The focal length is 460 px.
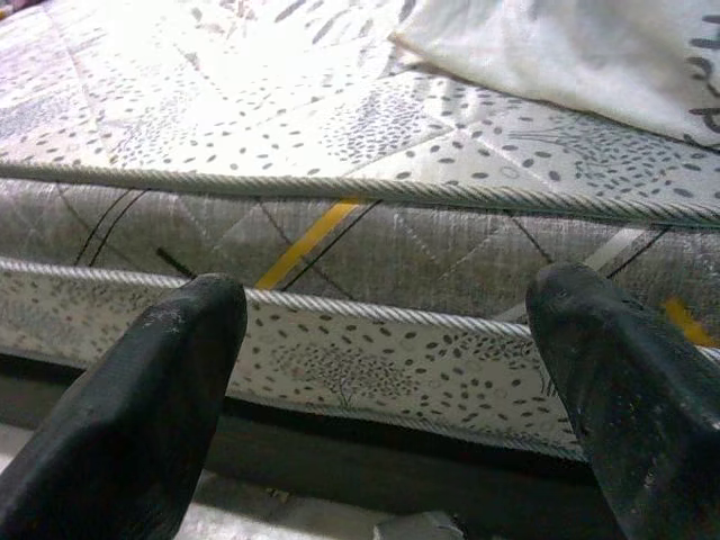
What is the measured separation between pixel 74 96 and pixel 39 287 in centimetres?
18.0

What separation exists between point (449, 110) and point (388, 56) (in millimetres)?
118

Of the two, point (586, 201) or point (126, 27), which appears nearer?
point (586, 201)

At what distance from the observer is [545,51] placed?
0.948 feet

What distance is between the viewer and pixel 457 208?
0.238 m

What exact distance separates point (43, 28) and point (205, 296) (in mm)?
720

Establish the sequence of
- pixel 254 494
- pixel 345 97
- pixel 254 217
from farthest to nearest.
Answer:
pixel 254 494, pixel 345 97, pixel 254 217

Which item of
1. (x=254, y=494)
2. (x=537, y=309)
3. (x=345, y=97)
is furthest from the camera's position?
(x=254, y=494)

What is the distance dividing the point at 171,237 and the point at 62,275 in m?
0.097

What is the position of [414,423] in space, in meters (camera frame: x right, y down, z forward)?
(0.040, 0.119, 0.353)

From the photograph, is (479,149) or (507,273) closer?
(507,273)

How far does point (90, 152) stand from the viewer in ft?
1.053

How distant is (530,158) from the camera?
256mm

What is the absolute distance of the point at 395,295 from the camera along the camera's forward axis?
26.0cm

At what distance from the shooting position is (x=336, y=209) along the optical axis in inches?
9.95

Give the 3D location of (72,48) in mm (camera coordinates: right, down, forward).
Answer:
(-326, -248, 514)

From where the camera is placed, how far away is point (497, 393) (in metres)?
0.295

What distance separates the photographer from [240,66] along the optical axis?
0.409 m

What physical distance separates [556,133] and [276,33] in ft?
1.075

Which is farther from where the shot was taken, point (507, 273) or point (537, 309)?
point (507, 273)

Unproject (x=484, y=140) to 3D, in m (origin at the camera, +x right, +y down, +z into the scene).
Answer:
(0.073, -0.077, 0.274)

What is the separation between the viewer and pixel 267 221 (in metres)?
0.263

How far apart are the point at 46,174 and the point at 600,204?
33.7 cm
